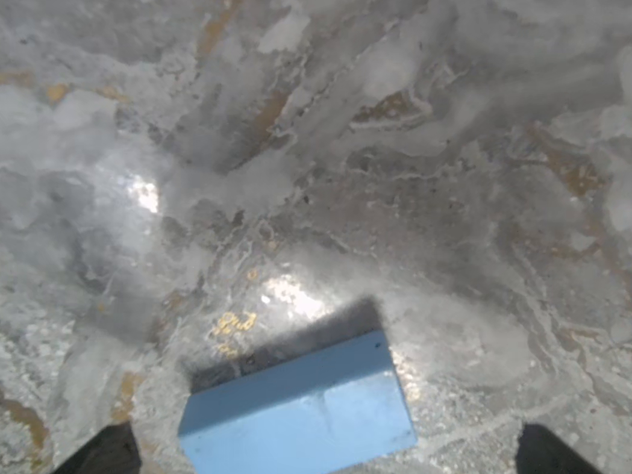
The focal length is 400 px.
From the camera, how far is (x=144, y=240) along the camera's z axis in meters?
0.106

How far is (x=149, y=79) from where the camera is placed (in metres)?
0.092

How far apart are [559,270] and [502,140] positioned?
1.61 inches

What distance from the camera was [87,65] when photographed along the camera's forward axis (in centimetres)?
9.1

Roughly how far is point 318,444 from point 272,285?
0.143 feet

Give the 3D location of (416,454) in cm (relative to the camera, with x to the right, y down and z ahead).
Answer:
(3.4, 6.8, 13.7)

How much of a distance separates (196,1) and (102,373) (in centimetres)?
9.8

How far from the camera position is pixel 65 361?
0.119 metres

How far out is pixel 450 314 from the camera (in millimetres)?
116

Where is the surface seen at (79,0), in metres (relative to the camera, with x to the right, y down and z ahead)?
(-0.050, -0.047, 0.086)

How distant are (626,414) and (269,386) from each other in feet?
0.389

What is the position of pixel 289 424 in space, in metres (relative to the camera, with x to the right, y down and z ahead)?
(-0.007, 0.047, 0.110)

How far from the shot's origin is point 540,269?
112 mm

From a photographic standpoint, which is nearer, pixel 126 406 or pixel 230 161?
pixel 230 161

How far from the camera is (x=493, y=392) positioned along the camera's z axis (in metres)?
0.127

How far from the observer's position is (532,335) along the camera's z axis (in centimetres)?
12.0

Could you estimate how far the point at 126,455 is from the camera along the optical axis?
9.8 cm

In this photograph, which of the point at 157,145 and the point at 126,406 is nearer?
the point at 157,145

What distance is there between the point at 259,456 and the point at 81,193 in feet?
0.264

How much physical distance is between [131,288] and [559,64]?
0.120 meters
